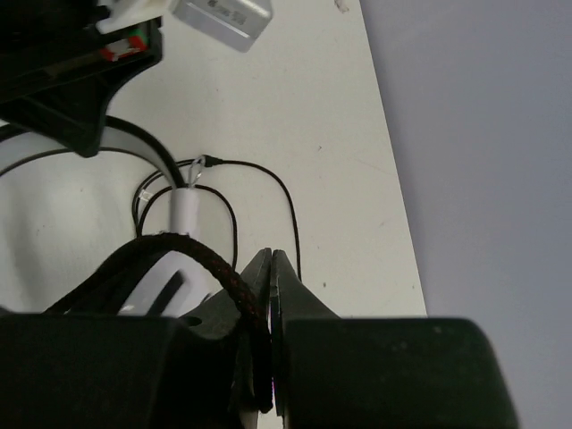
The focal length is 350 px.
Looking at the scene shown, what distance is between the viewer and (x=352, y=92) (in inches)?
23.03

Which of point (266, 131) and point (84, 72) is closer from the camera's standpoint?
point (84, 72)

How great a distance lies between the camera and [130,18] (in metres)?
0.147

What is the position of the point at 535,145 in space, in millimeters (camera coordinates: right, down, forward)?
(331, -99, 459)

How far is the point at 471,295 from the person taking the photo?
0.572 meters

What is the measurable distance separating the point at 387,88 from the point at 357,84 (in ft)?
0.212

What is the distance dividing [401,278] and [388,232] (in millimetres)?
84

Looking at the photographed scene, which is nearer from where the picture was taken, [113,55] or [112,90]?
[113,55]

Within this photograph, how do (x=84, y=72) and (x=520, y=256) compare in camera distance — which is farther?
(x=520, y=256)

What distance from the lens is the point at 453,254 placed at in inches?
22.96

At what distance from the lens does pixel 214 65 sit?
0.451 meters

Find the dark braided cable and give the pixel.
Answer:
(201, 259)

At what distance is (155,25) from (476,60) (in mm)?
489

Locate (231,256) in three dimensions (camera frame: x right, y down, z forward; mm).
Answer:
(-69, 46, 439)

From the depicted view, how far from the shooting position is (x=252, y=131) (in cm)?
47.3

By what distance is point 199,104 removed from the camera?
435 millimetres

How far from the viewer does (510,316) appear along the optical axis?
1.733 feet

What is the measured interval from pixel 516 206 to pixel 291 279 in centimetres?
50.5
